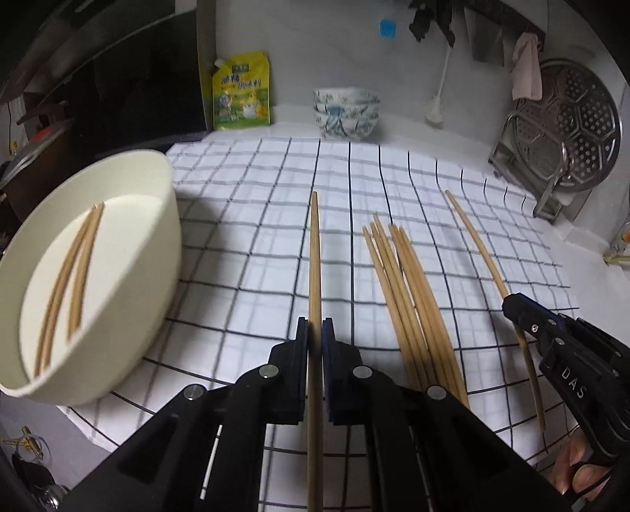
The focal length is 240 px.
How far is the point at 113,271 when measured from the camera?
16.3 centimetres

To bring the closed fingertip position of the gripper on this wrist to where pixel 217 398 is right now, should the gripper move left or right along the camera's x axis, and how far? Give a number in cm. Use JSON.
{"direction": "left", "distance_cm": 3.3}

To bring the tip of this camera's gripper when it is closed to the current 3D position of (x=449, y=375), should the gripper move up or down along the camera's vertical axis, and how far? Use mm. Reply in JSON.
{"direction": "down", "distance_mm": 49}

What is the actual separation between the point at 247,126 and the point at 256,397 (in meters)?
0.511

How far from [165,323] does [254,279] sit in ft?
0.281

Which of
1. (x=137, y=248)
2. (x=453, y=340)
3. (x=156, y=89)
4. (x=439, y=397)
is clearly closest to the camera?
(x=439, y=397)

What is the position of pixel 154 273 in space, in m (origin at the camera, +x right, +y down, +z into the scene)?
(-0.103, 0.006, 0.130)

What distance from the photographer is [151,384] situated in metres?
0.130

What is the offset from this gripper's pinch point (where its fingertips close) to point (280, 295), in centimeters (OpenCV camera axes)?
(-2.7, -0.9, 6.0)

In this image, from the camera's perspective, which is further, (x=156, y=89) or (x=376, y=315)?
(x=156, y=89)

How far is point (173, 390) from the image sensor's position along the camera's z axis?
131 mm

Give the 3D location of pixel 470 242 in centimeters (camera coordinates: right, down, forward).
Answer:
(18.9, -2.7, 24.8)

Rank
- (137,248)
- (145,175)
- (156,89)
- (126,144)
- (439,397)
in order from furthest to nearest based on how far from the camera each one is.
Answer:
(126,144), (156,89), (145,175), (137,248), (439,397)

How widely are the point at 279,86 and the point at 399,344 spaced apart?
51.2 centimetres

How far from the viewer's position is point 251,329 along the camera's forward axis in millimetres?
169

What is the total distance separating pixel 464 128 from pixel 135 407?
0.704 m

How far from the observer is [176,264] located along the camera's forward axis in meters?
0.172

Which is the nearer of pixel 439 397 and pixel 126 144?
pixel 439 397

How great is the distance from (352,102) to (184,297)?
0.350 meters

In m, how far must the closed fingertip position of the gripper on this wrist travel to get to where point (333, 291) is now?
0.068

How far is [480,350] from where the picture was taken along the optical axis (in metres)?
0.163

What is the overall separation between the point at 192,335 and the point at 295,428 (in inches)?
3.96

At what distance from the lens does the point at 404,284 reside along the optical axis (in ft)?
0.645

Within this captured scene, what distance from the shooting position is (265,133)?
41.8 cm

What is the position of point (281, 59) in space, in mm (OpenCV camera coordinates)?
(-68, -415, 354)

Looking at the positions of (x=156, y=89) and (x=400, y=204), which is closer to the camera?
(x=400, y=204)

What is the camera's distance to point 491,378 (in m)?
0.145
